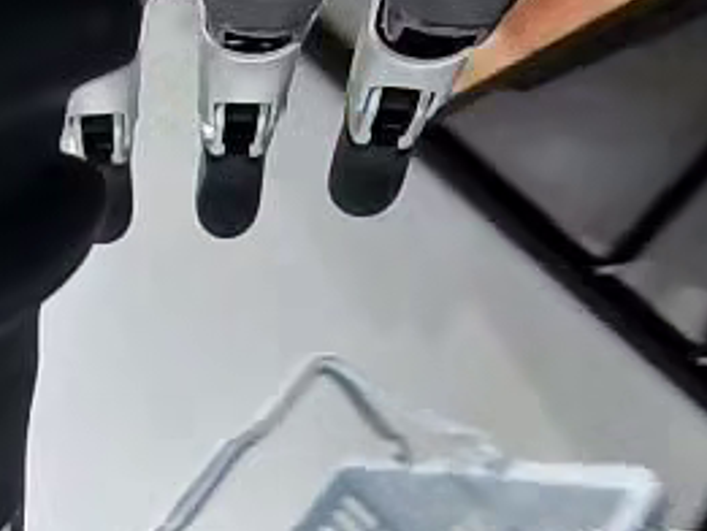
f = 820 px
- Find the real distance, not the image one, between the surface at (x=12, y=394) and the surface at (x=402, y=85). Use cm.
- About 12 centimetres
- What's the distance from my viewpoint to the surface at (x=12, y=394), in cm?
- About 7 centimetres
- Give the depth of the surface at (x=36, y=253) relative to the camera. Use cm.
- About 6 centimetres
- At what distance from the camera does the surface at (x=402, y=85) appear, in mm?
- About 173 millimetres
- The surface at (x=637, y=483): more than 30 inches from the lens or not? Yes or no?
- No
